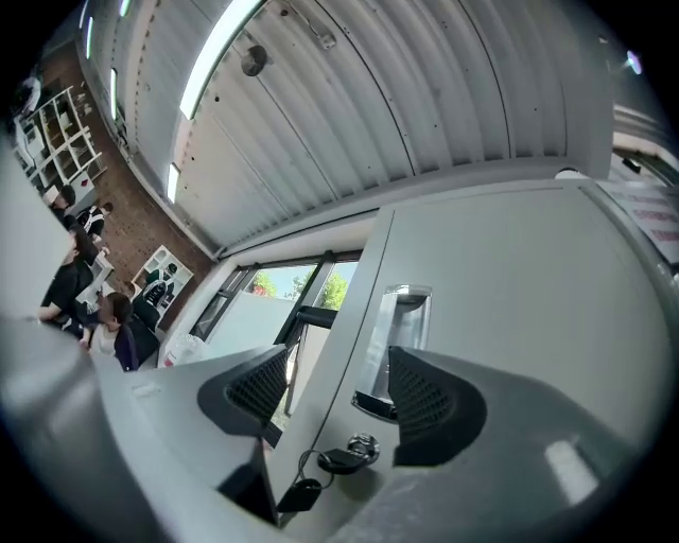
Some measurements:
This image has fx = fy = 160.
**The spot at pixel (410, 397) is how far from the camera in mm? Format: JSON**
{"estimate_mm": 65}

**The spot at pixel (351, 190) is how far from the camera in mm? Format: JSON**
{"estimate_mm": 1314}

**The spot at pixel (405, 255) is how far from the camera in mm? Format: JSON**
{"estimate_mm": 161}

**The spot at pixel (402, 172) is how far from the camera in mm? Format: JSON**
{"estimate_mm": 1036}

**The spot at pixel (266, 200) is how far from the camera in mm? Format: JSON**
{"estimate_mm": 1761}

